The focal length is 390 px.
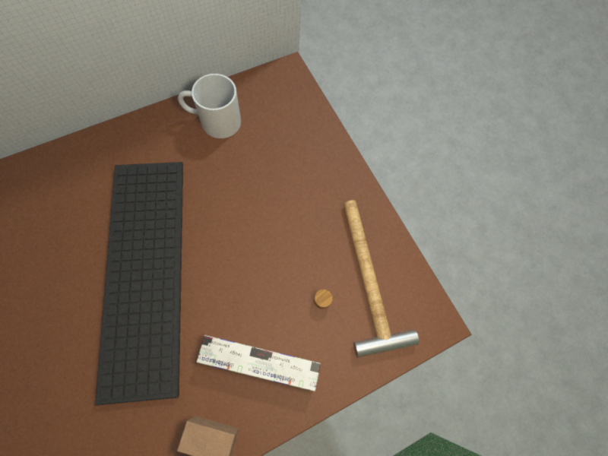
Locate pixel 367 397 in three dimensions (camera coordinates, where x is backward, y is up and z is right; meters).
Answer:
(-1.292, -0.561, 0.210)

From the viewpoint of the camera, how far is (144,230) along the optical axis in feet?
2.373

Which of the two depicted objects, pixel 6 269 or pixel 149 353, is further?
pixel 6 269

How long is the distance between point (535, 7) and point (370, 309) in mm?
2009

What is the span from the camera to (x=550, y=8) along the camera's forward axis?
1922mm

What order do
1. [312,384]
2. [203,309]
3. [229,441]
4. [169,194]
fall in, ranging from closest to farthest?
[229,441], [312,384], [203,309], [169,194]

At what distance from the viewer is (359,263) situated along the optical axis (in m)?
0.725

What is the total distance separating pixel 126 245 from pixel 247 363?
307 mm

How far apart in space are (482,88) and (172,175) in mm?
1526

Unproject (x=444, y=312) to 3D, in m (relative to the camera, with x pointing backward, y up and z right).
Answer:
(-0.719, -0.156, 0.260)

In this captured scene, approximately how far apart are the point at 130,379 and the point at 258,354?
21.3 cm

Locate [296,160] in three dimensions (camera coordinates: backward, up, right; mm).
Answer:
(-805, 139, -16)

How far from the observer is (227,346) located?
64.1cm

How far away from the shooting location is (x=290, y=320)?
699mm

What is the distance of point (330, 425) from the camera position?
1258 millimetres

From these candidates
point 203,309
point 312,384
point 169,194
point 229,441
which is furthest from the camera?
point 169,194

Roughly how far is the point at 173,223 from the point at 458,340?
56.5 centimetres

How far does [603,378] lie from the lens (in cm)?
135.4

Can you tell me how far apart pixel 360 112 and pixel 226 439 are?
1.394 metres

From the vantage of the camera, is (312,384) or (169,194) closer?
(312,384)

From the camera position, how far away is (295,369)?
634 mm

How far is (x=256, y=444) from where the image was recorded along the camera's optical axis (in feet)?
2.070
